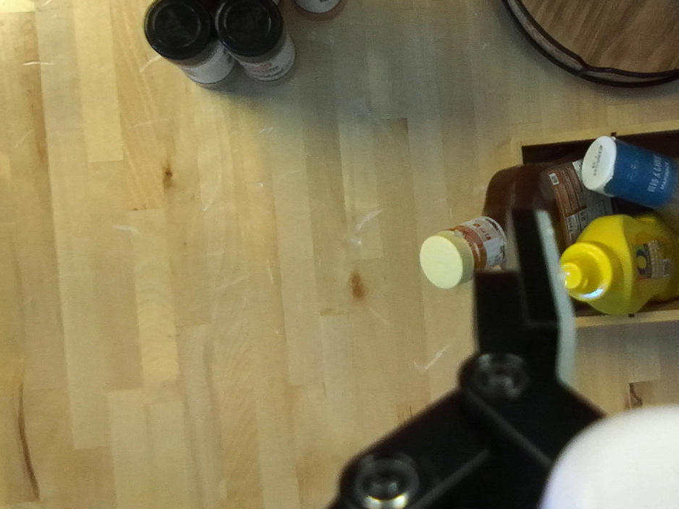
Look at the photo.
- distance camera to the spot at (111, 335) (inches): 25.0
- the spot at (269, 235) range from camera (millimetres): 627
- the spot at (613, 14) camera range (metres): 0.581
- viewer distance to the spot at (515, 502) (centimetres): 11.5
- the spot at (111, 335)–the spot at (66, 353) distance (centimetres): 3.7
